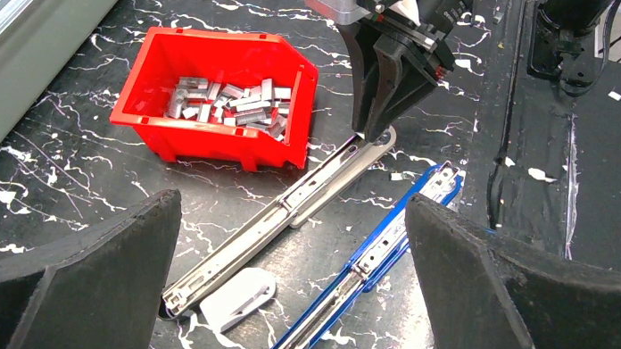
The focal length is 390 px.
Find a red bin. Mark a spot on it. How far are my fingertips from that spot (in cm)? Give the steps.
Where the fingertips would meet: at (291, 199), depth ~ 14.9 cm
Red bin: at (236, 60), depth ~ 42.0 cm
Forward = object depth - fingertip depth = 42.0 - 14.9 = 27.1 cm
Right of the fingertips ~ -6.3 cm
Down from the fingertips ~ -11.9 cm
Total distance = sqrt(forward**2 + right**2 + down**2) = sqrt(27.1**2 + (-6.3)**2 + (-11.9)**2) = 30.3 cm
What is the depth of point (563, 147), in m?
0.407
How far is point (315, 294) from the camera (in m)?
0.348
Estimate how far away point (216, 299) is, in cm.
31.8
